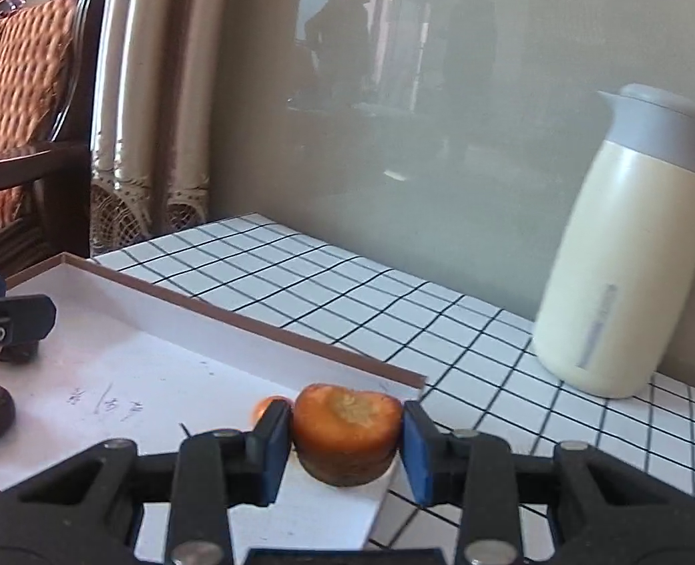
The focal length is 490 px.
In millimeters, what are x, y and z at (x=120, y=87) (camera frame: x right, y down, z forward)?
(-327, -284, 627)

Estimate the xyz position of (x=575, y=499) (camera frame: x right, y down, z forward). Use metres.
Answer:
(0.038, 0.035, 0.070)

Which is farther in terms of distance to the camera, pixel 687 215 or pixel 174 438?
pixel 687 215

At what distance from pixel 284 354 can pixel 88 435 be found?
5.83 inches

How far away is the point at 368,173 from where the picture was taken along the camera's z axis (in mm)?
629

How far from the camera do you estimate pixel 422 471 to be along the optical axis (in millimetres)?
100

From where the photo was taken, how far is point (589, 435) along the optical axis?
1.170 feet

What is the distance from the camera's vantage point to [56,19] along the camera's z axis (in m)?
0.73

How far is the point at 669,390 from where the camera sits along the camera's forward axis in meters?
0.43

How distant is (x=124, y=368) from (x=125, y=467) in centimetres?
29.5

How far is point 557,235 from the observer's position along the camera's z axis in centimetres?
51.8

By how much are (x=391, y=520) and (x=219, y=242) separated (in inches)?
16.77

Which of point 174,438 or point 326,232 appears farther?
point 326,232

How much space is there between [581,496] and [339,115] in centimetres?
61.7

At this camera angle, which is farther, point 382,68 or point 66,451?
point 382,68

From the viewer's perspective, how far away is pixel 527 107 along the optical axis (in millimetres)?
501

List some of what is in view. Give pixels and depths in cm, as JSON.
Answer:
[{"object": "round orange fruit", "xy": [346, 433], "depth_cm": 12.5}]

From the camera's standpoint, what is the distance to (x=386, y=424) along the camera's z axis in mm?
128
